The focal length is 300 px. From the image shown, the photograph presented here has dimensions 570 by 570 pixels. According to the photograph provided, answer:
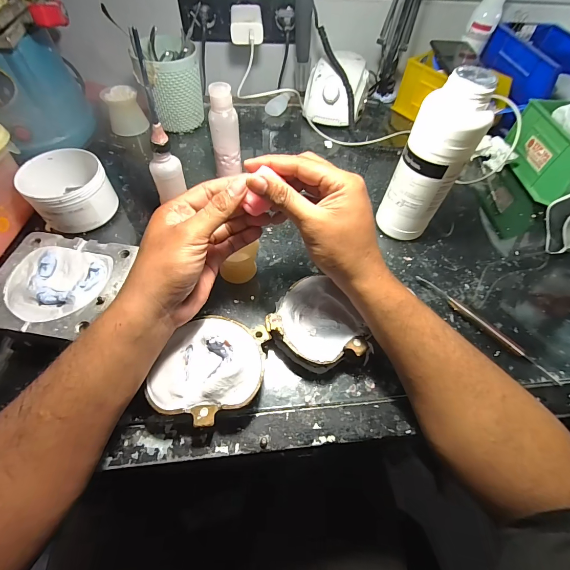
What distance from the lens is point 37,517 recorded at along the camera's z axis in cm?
20.0

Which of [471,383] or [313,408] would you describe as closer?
[471,383]

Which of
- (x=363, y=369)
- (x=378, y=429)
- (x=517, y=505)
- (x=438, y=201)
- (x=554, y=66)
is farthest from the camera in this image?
(x=554, y=66)

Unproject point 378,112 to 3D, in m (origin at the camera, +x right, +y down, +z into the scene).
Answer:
(0.191, -0.352, 0.620)

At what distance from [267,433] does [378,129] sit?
553mm

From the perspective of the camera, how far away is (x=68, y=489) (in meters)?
0.214

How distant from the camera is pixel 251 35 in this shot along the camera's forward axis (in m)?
0.497

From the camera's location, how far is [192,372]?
0.279 meters

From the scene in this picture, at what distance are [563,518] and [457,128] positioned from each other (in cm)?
31.9

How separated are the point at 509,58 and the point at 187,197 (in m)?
0.676

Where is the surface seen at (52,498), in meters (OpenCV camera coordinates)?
(-0.158, 0.145, 0.207)

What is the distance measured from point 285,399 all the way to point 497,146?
52.8cm

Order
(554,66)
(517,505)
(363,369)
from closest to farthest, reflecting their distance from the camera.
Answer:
(517,505) < (363,369) < (554,66)

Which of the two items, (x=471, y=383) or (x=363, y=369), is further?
(x=363, y=369)

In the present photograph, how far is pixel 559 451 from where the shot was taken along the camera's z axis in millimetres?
217

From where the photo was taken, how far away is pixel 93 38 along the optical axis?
527 mm

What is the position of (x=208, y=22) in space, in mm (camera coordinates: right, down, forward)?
(-133, -457, 527)

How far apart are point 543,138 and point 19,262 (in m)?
0.722

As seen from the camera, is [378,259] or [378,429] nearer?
[378,259]

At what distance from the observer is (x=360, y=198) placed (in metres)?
0.245

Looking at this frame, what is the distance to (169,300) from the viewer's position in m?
0.235

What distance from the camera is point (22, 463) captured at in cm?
19.4

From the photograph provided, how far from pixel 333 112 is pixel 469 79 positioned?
0.304m
